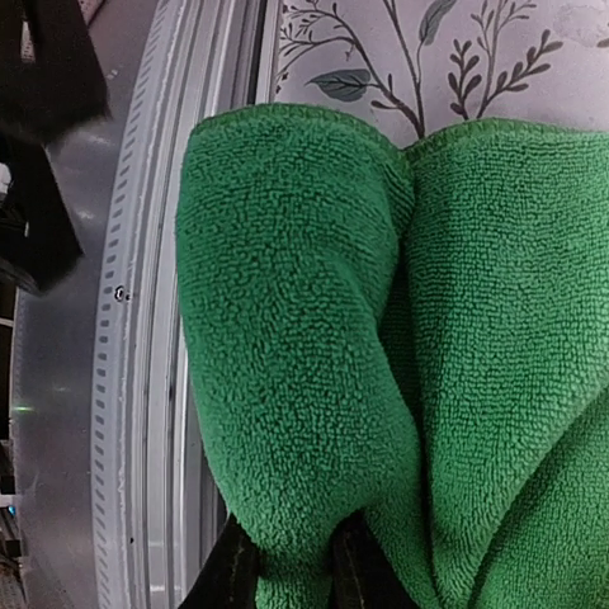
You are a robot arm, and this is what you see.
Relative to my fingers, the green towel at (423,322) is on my right.
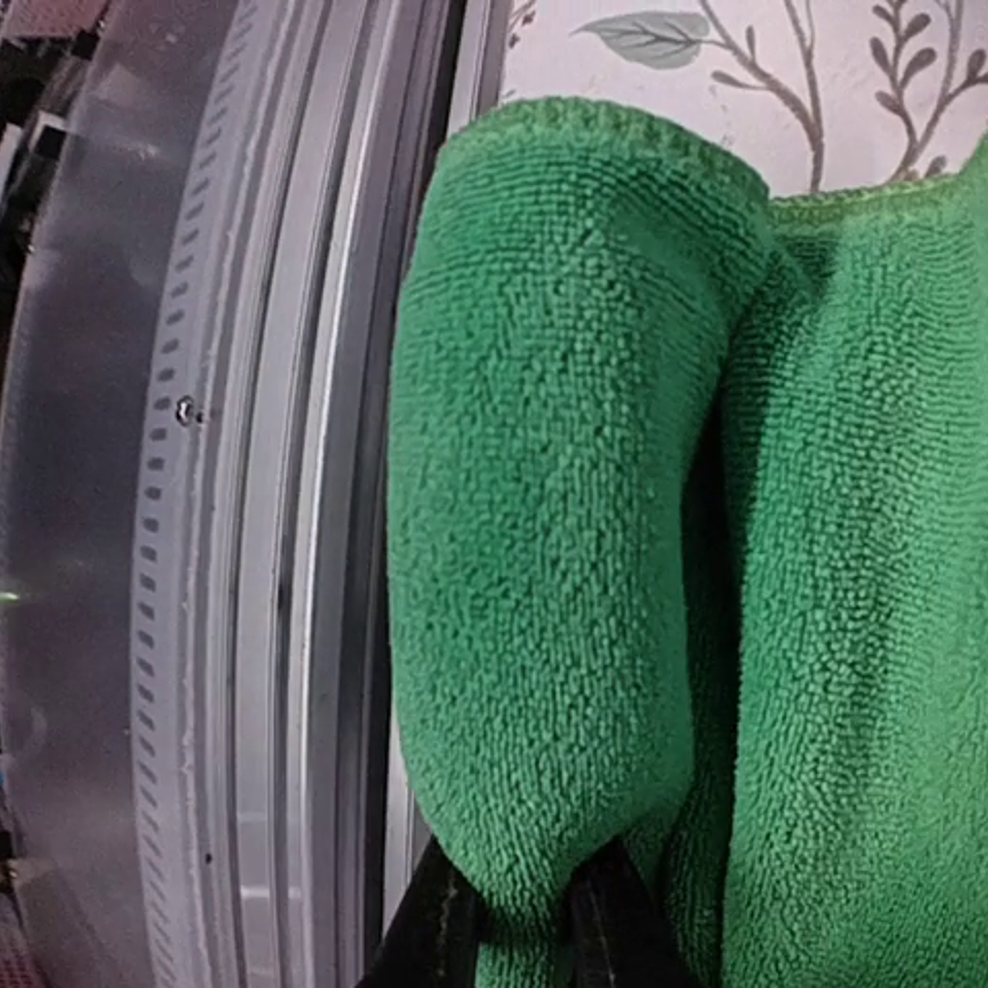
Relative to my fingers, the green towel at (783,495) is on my right.
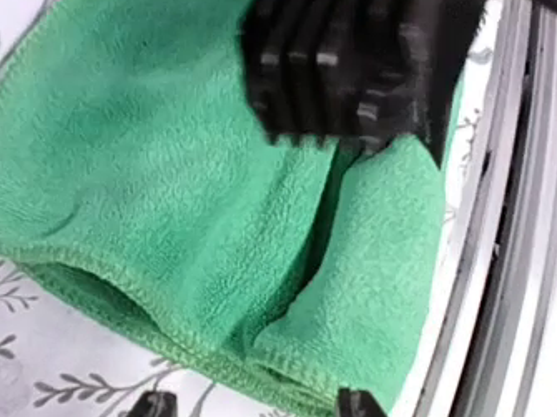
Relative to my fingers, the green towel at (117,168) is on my left.
